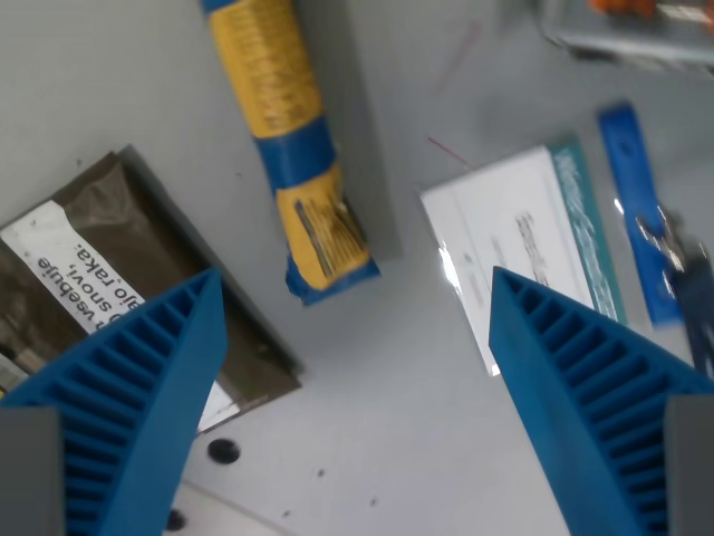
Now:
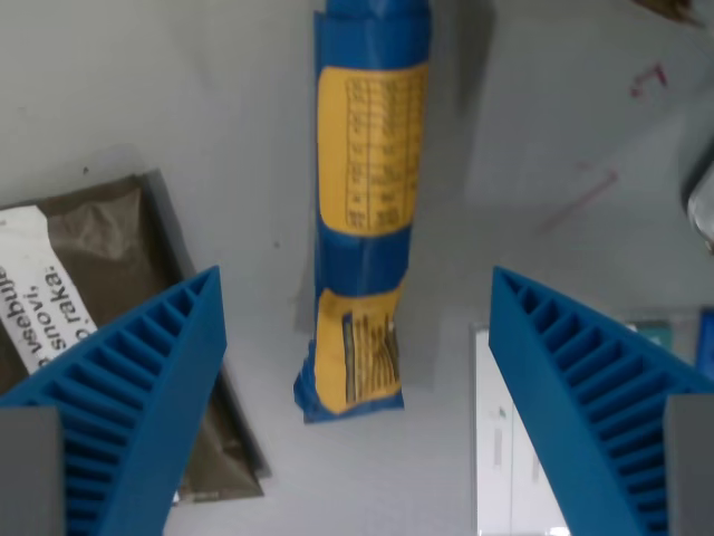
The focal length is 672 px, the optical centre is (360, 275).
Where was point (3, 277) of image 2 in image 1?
[48, 266]
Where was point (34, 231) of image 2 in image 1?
[57, 221]
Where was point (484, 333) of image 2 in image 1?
[428, 193]
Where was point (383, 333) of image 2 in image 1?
[332, 210]
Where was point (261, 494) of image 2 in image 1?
[299, 385]
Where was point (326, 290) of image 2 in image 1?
[277, 190]
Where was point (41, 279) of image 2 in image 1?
[75, 257]
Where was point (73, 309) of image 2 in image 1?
[106, 274]
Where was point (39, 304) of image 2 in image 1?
[80, 277]
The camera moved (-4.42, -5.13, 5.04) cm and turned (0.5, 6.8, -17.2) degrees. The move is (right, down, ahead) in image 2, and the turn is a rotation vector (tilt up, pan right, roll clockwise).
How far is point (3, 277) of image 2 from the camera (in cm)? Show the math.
Same point in image 1: (48, 266)
Lens distortion: small
With the camera's turn undone = (48, 266) rotated by (-0.5, -6.8, 17.2) degrees = (-36, 161)
Parallax in y = 161 - 277 = -116 px
Pixels from centre = 161 - 275 = -114 px
Depth = (focal length · move down - pixels from centre · move ahead) / parallax = (672 · (-5.13) - (-114) · 5.04) / (-116) = (-3447.36 - (-574.56)) / (-116) = -2872.8 / (-116) = 24.8 cm
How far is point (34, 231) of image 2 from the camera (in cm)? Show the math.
Same point in image 1: (57, 221)
Lens distortion: small
With the camera's turn undone = (57, 221) rotated by (-0.5, -6.8, 17.2) degrees = (-12, 119)
Parallax in y = 119 - 231 = -112 px
Pixels from centre = 119 - 275 = -156 px
Depth = (focal length · move down - pixels from centre · move ahead) / parallax = (672 · (-5.13) - (-156) · 5.04) / (-112) = (-3447.36 - (-786.24)) / (-112) = -2661.12 / (-112) = 23.8 cm
